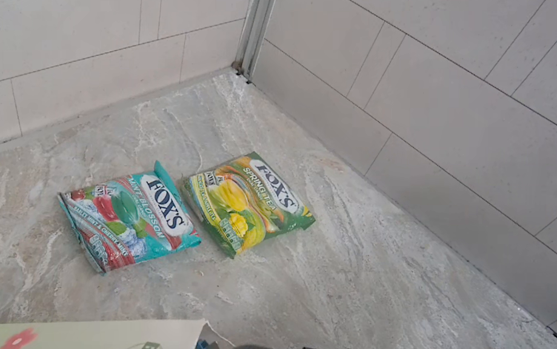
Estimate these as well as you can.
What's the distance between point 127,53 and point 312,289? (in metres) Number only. 0.445
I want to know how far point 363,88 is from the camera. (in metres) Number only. 0.758
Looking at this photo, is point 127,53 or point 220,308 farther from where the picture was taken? point 127,53
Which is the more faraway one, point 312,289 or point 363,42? point 363,42
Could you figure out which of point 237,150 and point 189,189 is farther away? point 237,150
